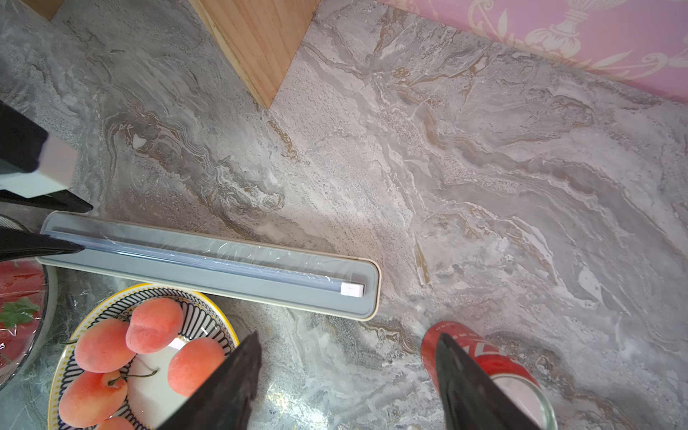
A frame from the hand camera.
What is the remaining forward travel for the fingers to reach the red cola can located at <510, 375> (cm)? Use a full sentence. Depth-wise, along the approach, the red cola can located at <510, 375> lies in front of the fingers by 3.7 cm.
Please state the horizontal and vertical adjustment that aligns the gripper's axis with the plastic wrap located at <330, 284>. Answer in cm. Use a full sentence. To center the plastic wrap located at <330, 284> on the tool axis, the gripper moves 1.4 cm to the left and 7.2 cm down.
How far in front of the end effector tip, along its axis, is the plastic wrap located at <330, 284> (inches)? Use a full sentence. The approach-axis offset between the TCP and the plastic wrap located at <330, 284> is 4.4 in.
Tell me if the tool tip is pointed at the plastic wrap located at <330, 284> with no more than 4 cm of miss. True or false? False.
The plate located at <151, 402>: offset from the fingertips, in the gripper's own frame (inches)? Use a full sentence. The TCP reaches the plate located at <151, 402> after a tool-frame translation of 8.5 in to the left, 8.3 in down and 3.4 in forward.
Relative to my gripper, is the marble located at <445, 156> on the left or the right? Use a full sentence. Aligning the TCP with the marble located at <445, 156> requires a shift to the right.
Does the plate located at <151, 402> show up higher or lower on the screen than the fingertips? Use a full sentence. In the picture, the plate located at <151, 402> appears lower than the fingertips.
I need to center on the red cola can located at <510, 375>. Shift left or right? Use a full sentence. To line up with the red cola can located at <510, 375>, the gripper must shift right.
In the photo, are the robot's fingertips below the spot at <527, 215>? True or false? True.
